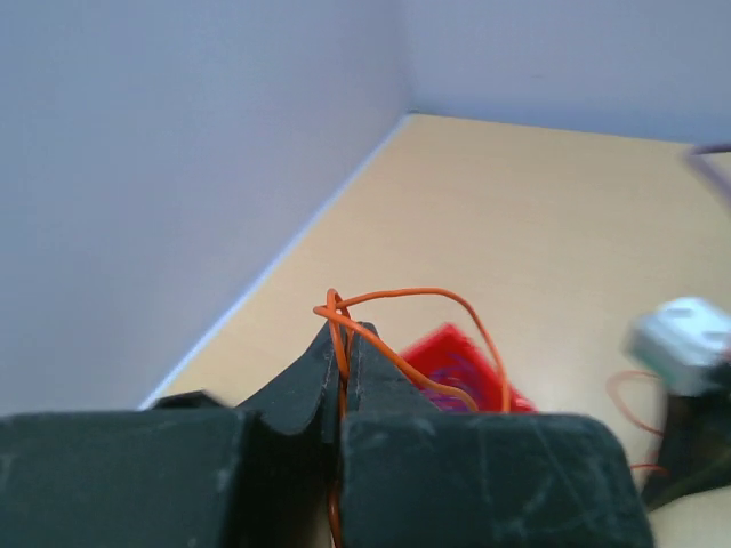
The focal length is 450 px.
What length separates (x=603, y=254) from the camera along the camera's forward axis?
59.1 cm

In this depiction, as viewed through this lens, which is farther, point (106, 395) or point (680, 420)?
point (106, 395)

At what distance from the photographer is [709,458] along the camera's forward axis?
0.888ft

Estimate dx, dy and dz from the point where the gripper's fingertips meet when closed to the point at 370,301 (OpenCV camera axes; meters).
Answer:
(0.008, 0.014, 0.476)

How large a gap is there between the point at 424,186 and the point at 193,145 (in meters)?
0.38

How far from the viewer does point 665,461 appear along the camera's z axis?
29.6 centimetres

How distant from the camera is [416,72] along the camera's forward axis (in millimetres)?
890

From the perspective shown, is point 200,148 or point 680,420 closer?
point 680,420

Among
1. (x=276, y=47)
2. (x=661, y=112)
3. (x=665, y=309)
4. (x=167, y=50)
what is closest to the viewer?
(x=665, y=309)

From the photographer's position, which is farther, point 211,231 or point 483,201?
point 483,201

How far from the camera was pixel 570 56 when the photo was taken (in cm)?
71.8

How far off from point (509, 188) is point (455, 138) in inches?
7.27

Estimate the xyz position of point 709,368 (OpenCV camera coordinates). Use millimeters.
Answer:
(168, 43, 218)

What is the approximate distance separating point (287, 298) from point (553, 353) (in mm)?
372

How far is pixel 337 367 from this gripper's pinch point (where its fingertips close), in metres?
0.05

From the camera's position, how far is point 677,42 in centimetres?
63.2

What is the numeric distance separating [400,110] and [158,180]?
0.55 meters

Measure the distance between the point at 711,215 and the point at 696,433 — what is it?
1.480ft

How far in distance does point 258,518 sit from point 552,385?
1.650ft

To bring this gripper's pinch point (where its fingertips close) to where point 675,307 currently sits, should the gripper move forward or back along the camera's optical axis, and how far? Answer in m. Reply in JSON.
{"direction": "forward", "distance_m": 0.090}

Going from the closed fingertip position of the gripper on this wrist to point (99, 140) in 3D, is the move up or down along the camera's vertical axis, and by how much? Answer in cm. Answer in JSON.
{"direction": "up", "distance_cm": 16.4}

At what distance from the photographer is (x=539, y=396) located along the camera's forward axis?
0.48 metres

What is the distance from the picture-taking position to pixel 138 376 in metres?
0.59

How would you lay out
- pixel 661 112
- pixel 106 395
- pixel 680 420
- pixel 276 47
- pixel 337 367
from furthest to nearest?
pixel 661 112 → pixel 276 47 → pixel 106 395 → pixel 680 420 → pixel 337 367

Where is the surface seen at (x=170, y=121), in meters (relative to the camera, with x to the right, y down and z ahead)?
(-0.235, -0.188, 0.526)

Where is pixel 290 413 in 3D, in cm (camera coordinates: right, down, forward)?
(-1.3, 2.2, 7.4)

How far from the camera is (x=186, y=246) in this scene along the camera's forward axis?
0.59 m
